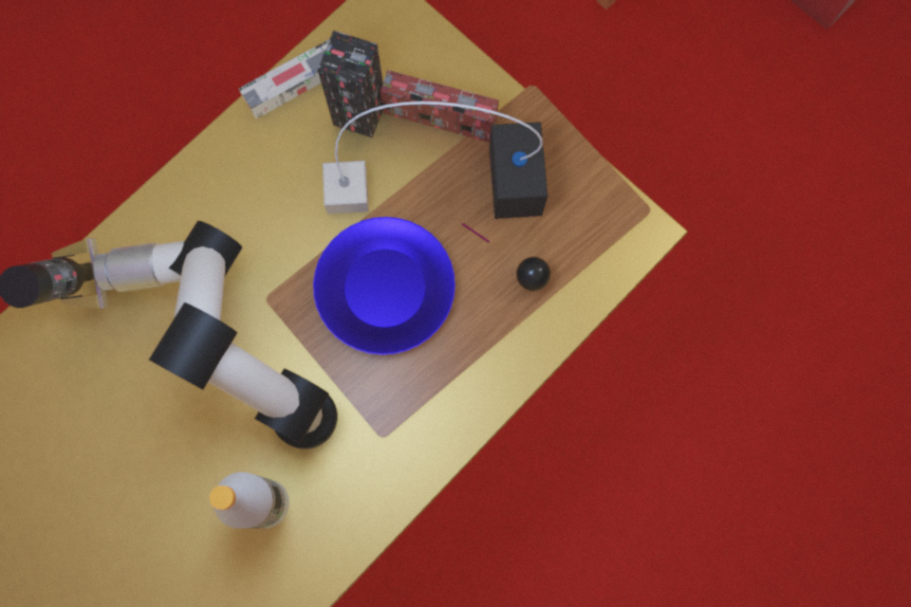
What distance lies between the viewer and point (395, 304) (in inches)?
62.46

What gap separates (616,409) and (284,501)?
40.70 inches

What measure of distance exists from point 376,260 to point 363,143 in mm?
211

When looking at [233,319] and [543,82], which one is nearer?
[233,319]

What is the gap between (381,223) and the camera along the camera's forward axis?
1600 mm

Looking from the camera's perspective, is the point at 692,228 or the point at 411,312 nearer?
the point at 411,312

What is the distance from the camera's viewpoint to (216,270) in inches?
53.84

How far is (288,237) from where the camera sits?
1.62 meters

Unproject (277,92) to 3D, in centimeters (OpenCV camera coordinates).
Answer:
(-30.0, -35.6, 163.3)

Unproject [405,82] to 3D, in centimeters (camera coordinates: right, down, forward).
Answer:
(-8.2, -36.1, 158.6)

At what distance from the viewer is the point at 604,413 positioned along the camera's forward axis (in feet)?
7.48

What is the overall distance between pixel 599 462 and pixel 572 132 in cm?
89.9

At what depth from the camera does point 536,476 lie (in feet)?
7.37

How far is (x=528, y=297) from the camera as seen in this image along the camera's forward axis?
1595 mm

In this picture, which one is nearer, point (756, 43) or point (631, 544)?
point (631, 544)

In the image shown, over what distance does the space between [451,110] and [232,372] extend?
58.9 cm

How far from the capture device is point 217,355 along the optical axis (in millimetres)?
1207
